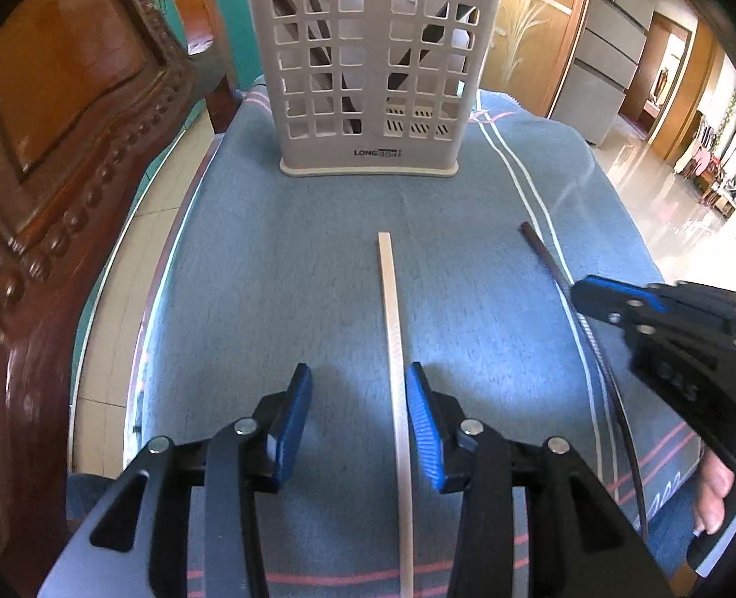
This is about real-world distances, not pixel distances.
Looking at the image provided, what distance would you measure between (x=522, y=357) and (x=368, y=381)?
0.261 feet

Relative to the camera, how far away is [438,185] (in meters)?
0.200

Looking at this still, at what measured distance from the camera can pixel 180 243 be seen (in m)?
0.134

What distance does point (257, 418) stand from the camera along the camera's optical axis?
0.083 metres

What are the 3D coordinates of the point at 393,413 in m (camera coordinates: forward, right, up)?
(0.121, 0.011, -0.049)

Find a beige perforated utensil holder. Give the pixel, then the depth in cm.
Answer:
(370, 78), 13.9 cm

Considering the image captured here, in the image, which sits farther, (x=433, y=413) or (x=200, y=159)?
(x=200, y=159)

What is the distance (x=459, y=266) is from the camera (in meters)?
0.162

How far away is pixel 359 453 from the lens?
11.2cm

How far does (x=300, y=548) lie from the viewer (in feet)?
0.286

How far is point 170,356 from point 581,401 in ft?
0.679

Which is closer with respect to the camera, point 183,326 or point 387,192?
point 183,326

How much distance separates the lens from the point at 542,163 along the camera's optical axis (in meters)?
0.215

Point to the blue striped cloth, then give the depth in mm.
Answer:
(272, 276), 152 mm

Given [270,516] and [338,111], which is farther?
[338,111]

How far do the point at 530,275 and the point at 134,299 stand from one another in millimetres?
839

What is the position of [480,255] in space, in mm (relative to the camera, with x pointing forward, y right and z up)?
(168, 67, 26)

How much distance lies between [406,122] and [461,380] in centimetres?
15.8

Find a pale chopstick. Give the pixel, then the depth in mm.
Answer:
(393, 319), 143 mm

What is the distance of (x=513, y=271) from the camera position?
0.163 m
